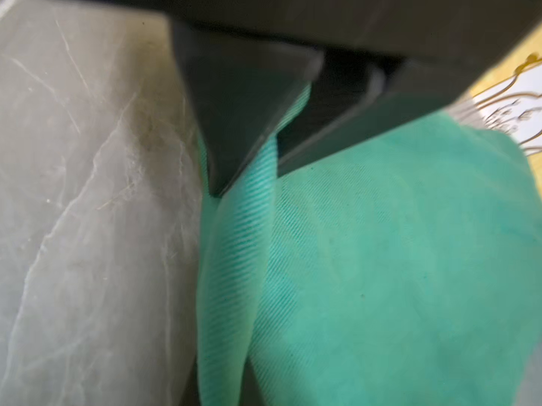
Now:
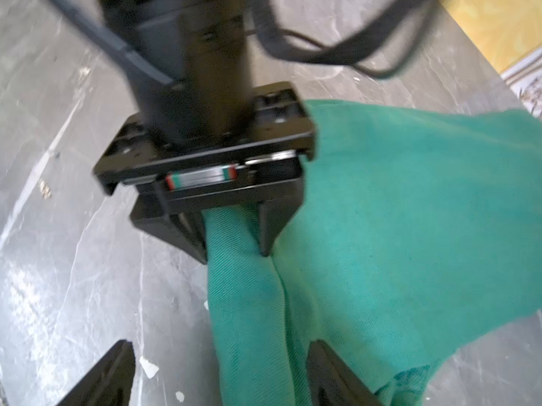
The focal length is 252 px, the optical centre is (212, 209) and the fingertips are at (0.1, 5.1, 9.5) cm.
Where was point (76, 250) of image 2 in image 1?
[25, 288]
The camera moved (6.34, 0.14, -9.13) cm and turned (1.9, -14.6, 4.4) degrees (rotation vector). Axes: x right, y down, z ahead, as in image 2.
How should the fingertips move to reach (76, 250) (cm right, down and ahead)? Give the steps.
In image 1: (25, 288)
Lens distortion: small
Without the rotation = (25, 288) rotated by (-1.9, 14.6, -4.4) degrees = (115, 296)
Parallax in y = 296 - 250 = 46 px
Pixels from centre = 296 - 209 = 87 px
Depth = (focal length · move down - pixels from centre · move ahead) / parallax = (252 · 0.14 - 87 · (-9.13)) / 46 = (35.28 - (-794.31)) / 46 = 829.59 / 46 = 18.0 cm
Right of the camera ≈ -9.8 cm
Down from the camera ≈ 2.8 cm
Offset = (right, down, depth) - fingertips = (-9.8, 2.8, 18.0) - (0.1, 5.1, 9.5) = (-9.9, -2.3, 8.5) cm
Is that point where the fingertips would close? no
